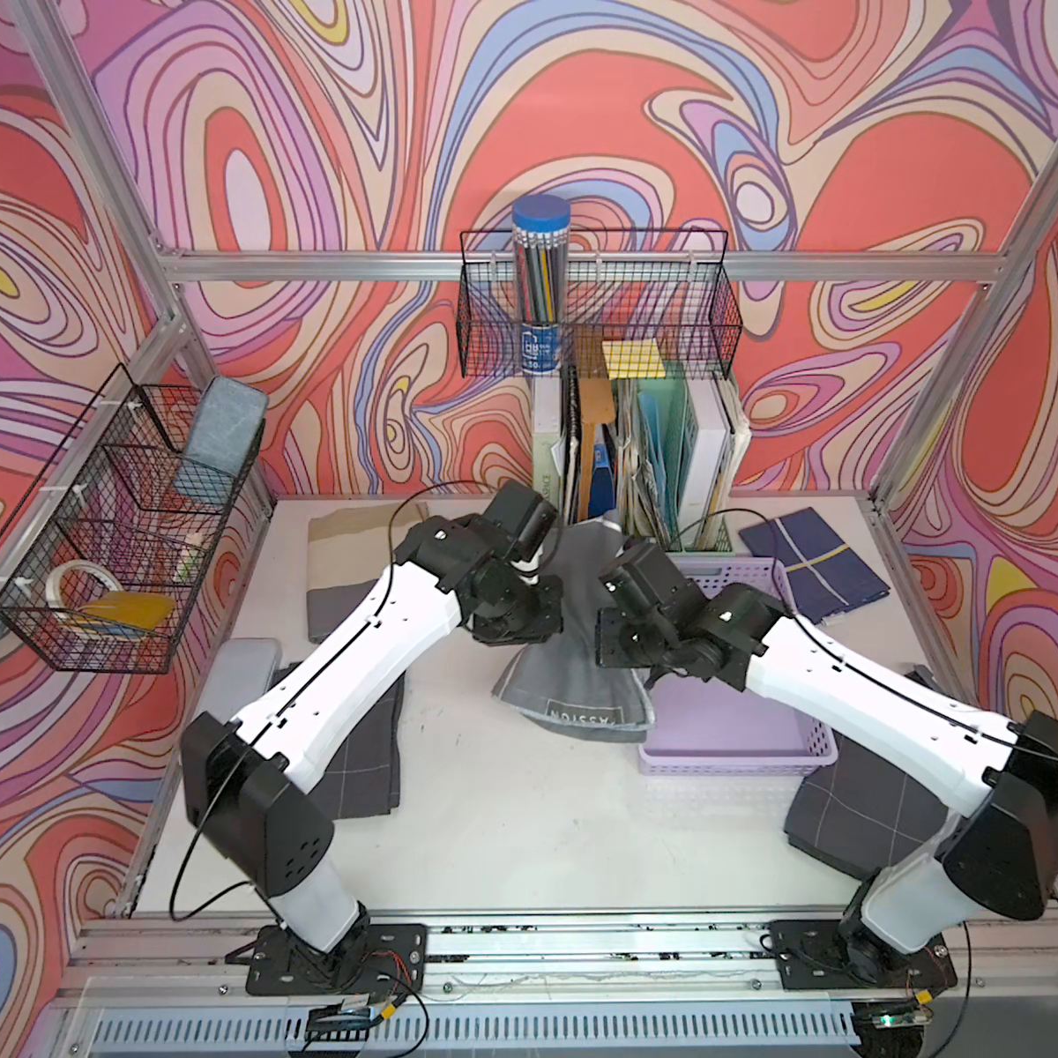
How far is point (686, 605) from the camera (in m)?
0.599
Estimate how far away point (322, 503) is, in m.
1.245
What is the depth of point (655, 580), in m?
0.589
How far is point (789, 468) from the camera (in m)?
1.239
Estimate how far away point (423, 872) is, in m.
0.829
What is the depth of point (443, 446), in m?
1.181
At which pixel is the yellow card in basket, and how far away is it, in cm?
(116, 606), 68.4 cm
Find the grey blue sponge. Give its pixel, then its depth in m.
(231, 414), 0.825 m
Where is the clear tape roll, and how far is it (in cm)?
(114, 581), 74.8 cm
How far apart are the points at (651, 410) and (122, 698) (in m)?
0.838
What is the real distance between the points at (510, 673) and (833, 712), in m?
0.374
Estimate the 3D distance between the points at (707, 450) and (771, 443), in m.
0.275
